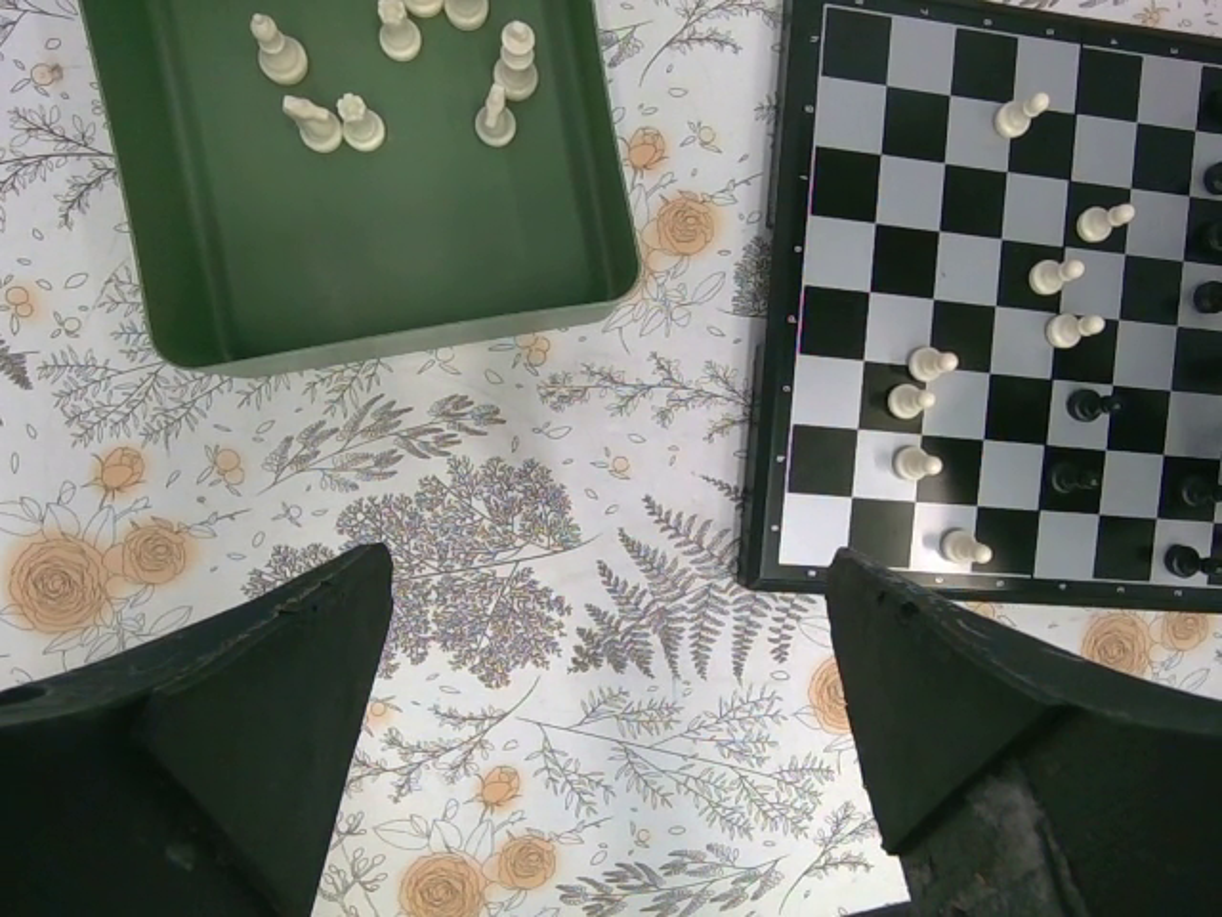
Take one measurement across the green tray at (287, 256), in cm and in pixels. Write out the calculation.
Physical size ≈ 18.8 cm
Opposite edges: (126, 195), (609, 119)
Apparent size = √((609 - 126)² + (195 - 119)²) = 489 px
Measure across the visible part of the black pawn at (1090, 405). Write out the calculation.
Physical size ≈ 2.5 cm
Opposite edges: (1068, 405), (1121, 405)
Apparent size = 1121 - 1068 = 53 px
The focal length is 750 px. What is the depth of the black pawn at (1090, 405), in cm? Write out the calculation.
Distance = focal length × physical size / apparent size = 750 × 2.5 / 53 = 35.4 cm
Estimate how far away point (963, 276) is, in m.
0.347
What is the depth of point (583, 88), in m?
0.329
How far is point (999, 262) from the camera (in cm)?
34.9
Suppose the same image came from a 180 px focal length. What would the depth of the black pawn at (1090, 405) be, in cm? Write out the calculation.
Distance = focal length × physical size / apparent size = 180 × 2.5 / 53 = 8.5 cm
